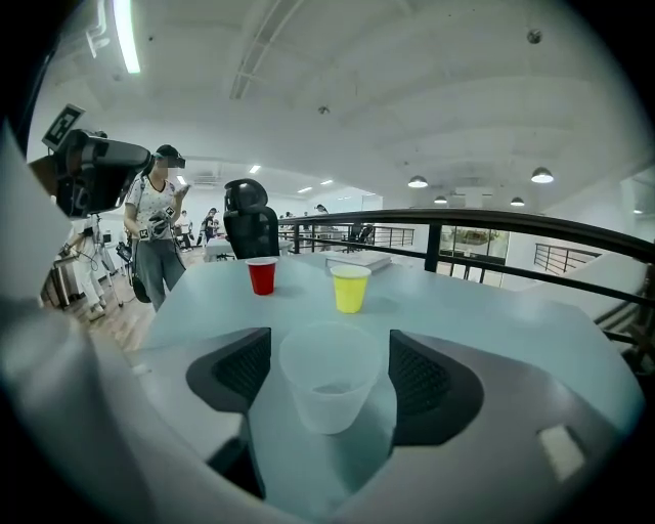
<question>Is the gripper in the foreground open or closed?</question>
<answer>The gripper is open, with its two dark fingers apart.</answer>
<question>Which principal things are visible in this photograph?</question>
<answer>The view includes cups, a light-coloured table, a black chair, a dark railing, people, ceiling lights and parts of a gripper.</answer>
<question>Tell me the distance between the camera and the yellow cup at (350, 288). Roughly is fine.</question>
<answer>266 mm.</answer>
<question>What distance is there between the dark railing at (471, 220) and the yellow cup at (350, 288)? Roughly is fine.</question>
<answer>697 mm.</answer>
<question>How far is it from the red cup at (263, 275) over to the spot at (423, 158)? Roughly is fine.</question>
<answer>5727 mm.</answer>
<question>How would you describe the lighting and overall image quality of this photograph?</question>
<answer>The scene is brightly lit, but the image is somewhat soft and shows wide-angle distortion with dark corners.</answer>
